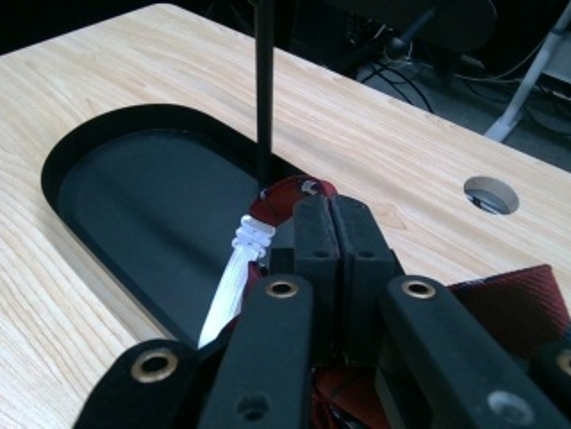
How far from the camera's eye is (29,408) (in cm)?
22.0

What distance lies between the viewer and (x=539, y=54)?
130.3 cm

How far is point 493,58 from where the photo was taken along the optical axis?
1724mm

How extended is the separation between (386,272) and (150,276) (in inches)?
9.17

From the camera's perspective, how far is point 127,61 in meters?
0.478

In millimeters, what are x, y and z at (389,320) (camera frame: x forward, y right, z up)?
(71, 19, -20)

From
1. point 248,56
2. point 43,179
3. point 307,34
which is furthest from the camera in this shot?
point 307,34

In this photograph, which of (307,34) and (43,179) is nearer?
(43,179)

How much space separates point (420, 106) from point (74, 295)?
1612 mm

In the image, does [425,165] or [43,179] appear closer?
[43,179]

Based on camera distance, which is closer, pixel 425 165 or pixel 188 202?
pixel 188 202

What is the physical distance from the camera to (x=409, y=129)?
411 millimetres

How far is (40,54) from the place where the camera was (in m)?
0.481

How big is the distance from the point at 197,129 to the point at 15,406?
0.255 meters

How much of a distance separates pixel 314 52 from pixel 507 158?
141.6 cm

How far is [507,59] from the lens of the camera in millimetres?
1668

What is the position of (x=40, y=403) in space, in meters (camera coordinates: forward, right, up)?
(0.222, -0.139, -0.107)

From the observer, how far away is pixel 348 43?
167.7cm

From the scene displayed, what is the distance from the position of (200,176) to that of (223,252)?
8.7 centimetres

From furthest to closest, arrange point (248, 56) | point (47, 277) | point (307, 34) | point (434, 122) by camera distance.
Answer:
point (307, 34) → point (248, 56) → point (434, 122) → point (47, 277)

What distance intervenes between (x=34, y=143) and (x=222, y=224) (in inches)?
8.27

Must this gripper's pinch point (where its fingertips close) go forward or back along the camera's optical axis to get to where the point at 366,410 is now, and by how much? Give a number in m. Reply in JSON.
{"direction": "back", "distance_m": 0.025}

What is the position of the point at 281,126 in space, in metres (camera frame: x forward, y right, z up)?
(0.404, -0.004, 0.092)

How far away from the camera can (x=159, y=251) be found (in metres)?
0.292

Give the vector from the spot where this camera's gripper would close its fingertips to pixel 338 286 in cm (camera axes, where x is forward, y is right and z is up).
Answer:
(-2.9, 0.0, -0.9)

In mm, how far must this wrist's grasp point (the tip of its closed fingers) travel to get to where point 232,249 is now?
191

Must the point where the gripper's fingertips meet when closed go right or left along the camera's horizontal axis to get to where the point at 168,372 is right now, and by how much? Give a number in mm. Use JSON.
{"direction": "left", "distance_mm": 29}
